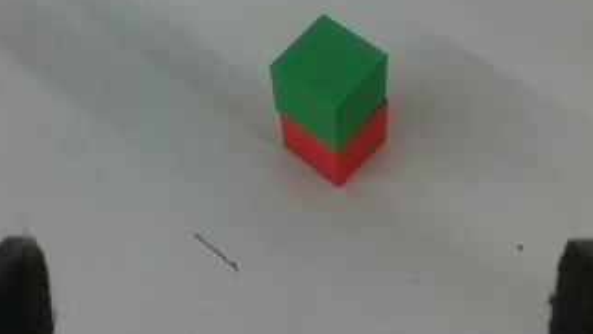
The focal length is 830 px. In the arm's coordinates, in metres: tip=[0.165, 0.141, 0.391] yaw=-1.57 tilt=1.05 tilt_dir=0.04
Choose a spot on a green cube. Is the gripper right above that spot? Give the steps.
Green cube: pixel (328, 71)
Spot straight below the gripper: below the image
Offset right in the image ≈ 0.015 m
Offset up in the image ≈ 0.256 m
Image right, in the arm's axes = (cos(yaw), sin(yaw)) = (cos(-1.57), sin(-1.57)) = (0.001, -1.000)
Image up, in the arm's axes = (-sin(yaw), cos(yaw)) = (1.000, 0.001)
Move = offset right · image right + offset up · image up = 0.015 · (0.001, -1.000) + 0.256 · (1.000, 0.001) = (0.256, -0.015) m
Target = tip + move = (0.165, 0.141) + (0.256, -0.015) = (0.421, 0.126) m
Distance to move = √(0.256² + (-0.015)²) = 0.256 m
Lined up (within 0.02 m)? 0.256 ≥ 0.02, so no
